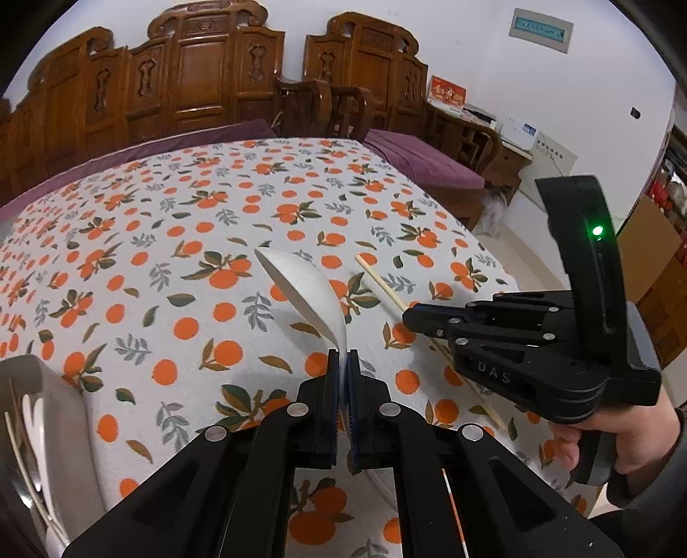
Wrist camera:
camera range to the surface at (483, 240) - 143cm
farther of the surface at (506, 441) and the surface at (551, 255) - the surface at (551, 255)
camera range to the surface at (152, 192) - 29cm
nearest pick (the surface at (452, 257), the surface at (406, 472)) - the surface at (406, 472)
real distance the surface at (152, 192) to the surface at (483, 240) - 162cm
